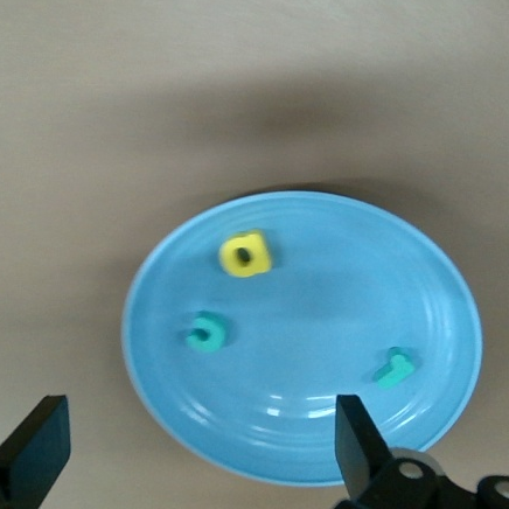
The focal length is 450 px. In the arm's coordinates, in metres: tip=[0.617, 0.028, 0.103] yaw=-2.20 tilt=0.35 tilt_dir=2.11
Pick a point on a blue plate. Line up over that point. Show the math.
Blue plate: at (362, 309)
Spot straight below the gripper: (237, 275)
Gap right in the picture ≈ 0.071 m
Gap up in the picture ≈ -0.023 m
Picture right, in the arm's axes = (cos(yaw), sin(yaw)) = (cos(-2.20), sin(-2.20)) = (-0.589, -0.808)
Picture up, in the arm's axes = (-sin(yaw), cos(yaw)) = (0.808, -0.589)
Move = gap right * picture right + gap up * picture up = 0.071 * (-0.589, -0.808) + (-0.023) * (0.808, -0.589) = (-0.060, -0.044) m
Goal = tip + move = (0.617, 0.028) + (-0.060, -0.044) = (0.557, -0.016) m
Length of the move = sqrt((-0.060)^2 + (-0.044)^2) = 0.074 m
Lined up before the move (within 0.02 m)? 0.074 >= 0.02, so no
